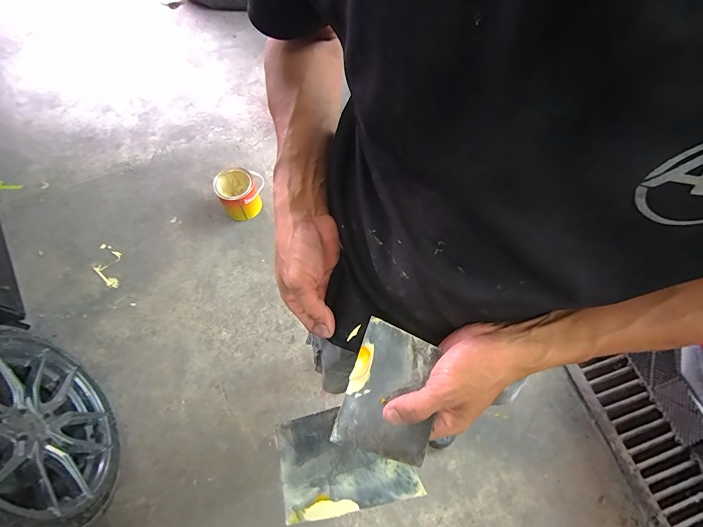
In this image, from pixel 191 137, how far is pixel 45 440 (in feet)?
4.361

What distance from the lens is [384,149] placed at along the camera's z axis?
250 millimetres

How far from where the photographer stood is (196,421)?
1142 mm

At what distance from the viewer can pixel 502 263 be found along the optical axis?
0.865 ft

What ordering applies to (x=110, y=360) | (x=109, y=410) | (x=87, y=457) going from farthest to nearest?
(x=110, y=360) → (x=109, y=410) → (x=87, y=457)

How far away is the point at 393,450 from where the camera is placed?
305 millimetres

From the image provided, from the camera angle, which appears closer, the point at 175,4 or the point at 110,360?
the point at 110,360

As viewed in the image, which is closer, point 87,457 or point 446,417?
point 446,417

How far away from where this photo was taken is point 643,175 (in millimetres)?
172

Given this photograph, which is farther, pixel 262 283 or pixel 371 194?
pixel 262 283

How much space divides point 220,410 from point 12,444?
515 mm

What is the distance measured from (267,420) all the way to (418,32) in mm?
1240

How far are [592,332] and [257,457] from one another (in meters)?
1.157

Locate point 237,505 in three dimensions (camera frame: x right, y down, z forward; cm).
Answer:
(-36.7, 77.7, 107.7)

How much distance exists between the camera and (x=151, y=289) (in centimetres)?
132.2

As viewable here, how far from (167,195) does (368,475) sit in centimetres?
151.1

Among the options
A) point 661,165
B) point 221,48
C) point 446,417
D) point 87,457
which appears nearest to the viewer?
point 661,165

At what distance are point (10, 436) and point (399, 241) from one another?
3.491 feet

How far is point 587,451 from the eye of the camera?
1178 millimetres

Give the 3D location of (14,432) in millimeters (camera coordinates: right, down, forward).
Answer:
(-808, 406, 804)

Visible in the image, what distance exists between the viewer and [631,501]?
1.130m

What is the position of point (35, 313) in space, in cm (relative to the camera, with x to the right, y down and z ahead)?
(-119.5, 18.8, 127.0)

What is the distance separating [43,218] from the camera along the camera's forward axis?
141.3cm
